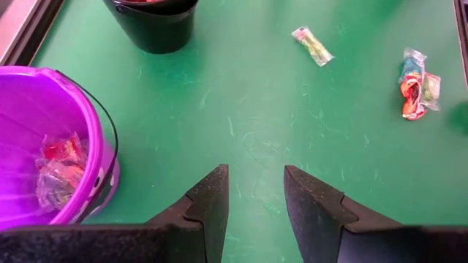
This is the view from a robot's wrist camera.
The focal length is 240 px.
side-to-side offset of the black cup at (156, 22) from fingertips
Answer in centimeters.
Roughly 11.2 cm to the left for the black cup at (156, 22).
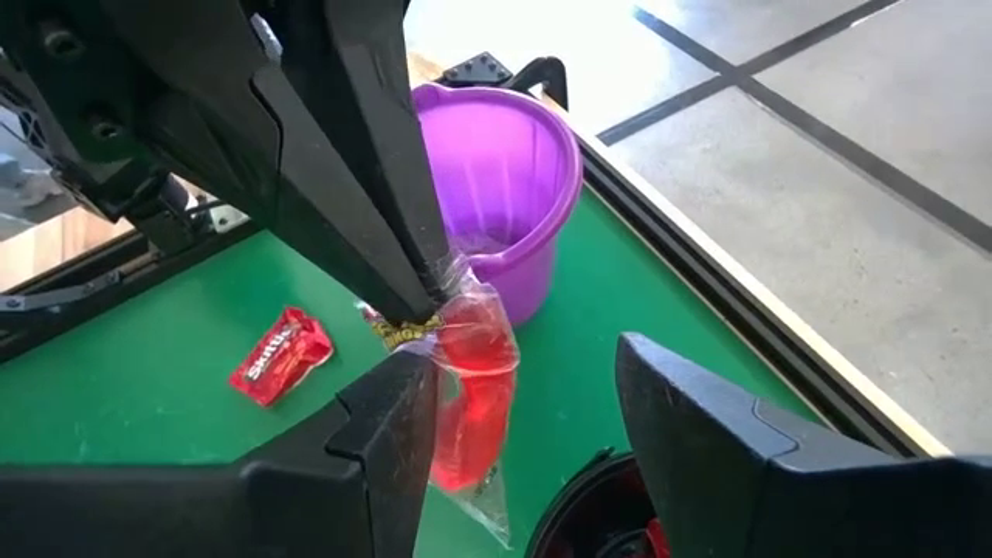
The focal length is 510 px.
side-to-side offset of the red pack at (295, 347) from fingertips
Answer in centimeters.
Roughly 17.3 cm to the left for the red pack at (295, 347).
